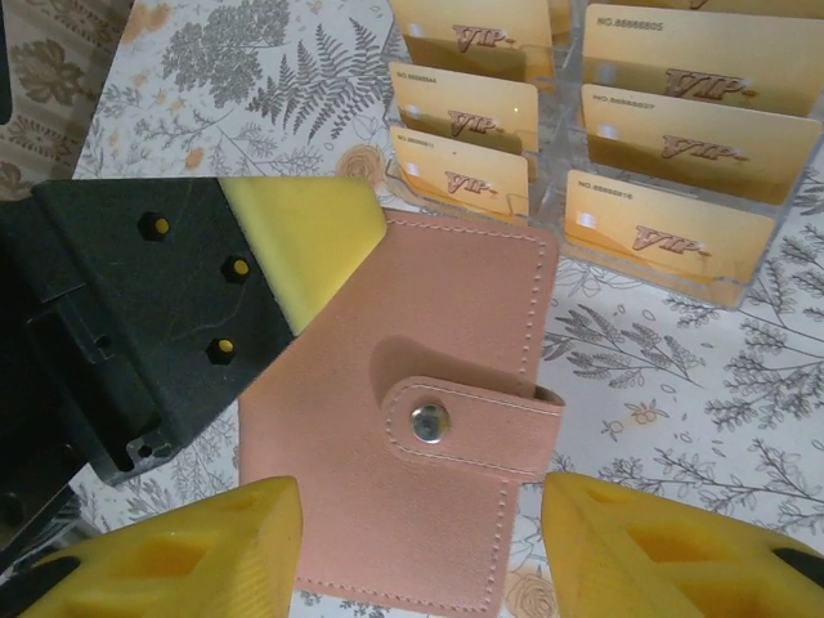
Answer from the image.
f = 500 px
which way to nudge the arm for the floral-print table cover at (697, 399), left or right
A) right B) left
A)
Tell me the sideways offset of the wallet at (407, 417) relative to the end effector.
0.3 centimetres to the left
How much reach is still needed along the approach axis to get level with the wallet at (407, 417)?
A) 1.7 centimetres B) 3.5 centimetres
B)
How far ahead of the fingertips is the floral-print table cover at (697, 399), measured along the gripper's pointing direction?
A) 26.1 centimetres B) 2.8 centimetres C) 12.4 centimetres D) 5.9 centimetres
C)
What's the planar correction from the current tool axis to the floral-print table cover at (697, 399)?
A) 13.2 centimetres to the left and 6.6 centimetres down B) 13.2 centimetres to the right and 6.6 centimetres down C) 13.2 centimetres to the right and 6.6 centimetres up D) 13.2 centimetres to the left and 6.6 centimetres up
B)
